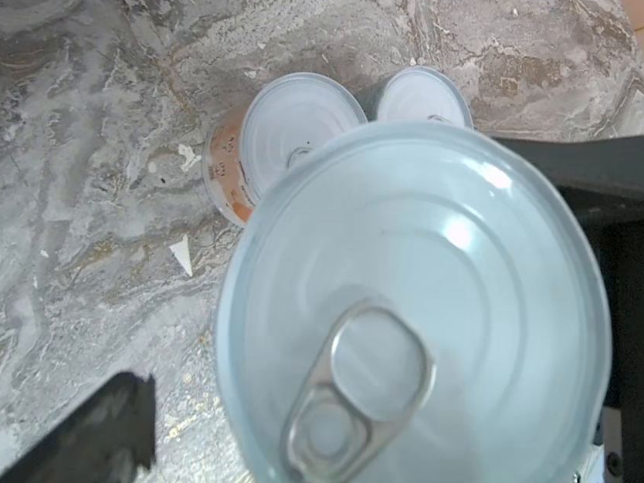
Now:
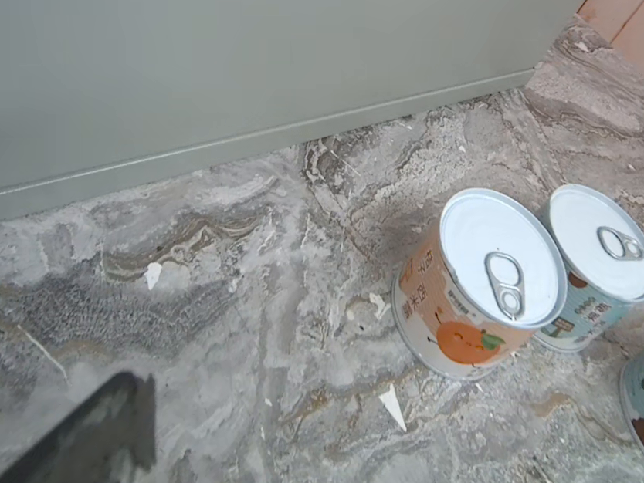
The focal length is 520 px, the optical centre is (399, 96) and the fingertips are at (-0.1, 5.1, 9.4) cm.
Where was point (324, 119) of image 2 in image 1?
out of view
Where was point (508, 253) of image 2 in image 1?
[318, 149]
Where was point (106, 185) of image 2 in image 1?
out of view
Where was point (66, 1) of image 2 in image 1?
out of view
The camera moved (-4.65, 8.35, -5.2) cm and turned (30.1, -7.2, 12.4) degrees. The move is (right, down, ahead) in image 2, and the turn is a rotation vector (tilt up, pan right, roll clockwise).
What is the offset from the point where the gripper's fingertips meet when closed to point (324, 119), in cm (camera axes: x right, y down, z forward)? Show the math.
In image 1: out of view, so can't triangulate
Estimated depth ≈ 34.4 cm
Right of the camera = (x − centre x) × depth ÷ focal length = (324 − 399) × 34.4 ÷ 520 = -5.0 cm
Down from the camera = (y − centre y) × depth ÷ focal length = (119 − 96) × 34.4 ÷ 520 = 1.5 cm
Offset = (right, down, depth) − fingertips = (-5.0, 1.5, 34.4) − (-0.1, 5.1, 9.4) = (-4.9, -3.6, 25.0) cm
Between the fingers? no
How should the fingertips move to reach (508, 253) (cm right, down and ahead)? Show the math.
In image 1: (318, 149)
Lens distortion: small
With the camera's turn undone = (318, 149) rotated by (-30.1, 7.2, -12.4) degrees = (425, 482)
Parallax in y = 482 − 253 = 229 px
Pixels from centre = 482 − 96 = 386 px
Depth = (focal length × move down − pixels from centre × move ahead) ÷ parallax = (520 × 8.35 − 386 × (-5.2)) ÷ 229 = (4342 − (-2007.2)) ÷ 229 = 6349.2 ÷ 229 = 27.7 cm
Right of the camera ≈ 5.8 cm
Down from the camera ≈ 7.8 cm
Offset = (right, down, depth) − fingertips = (5.8, 7.8, 27.7) − (-0.1, 5.1, 9.4) = (5.9, 2.7, 18.3) cm
Between the fingers? no
